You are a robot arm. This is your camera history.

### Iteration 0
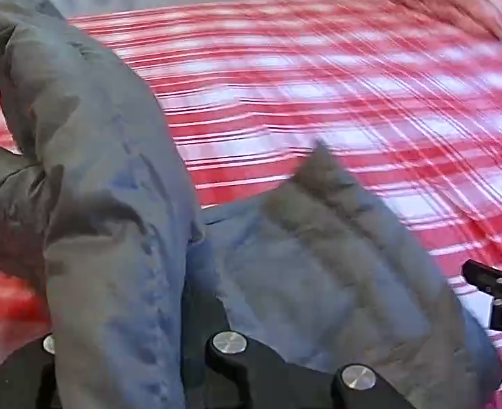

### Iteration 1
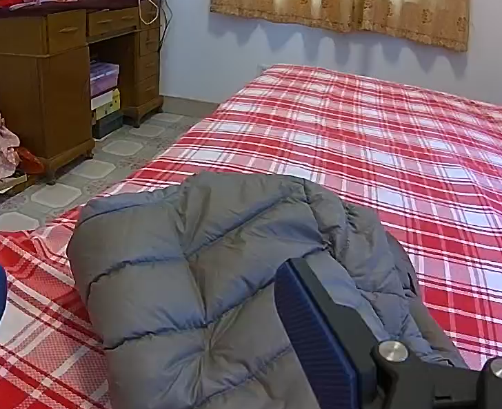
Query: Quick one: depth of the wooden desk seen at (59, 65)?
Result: 162.4 cm
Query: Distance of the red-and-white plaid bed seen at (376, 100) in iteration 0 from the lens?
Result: 70.6 cm
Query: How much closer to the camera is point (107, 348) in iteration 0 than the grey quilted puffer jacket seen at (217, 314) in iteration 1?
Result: 23.4 cm
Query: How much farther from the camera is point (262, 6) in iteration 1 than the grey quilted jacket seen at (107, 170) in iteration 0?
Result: 218.5 cm
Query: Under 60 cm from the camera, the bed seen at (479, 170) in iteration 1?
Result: nope
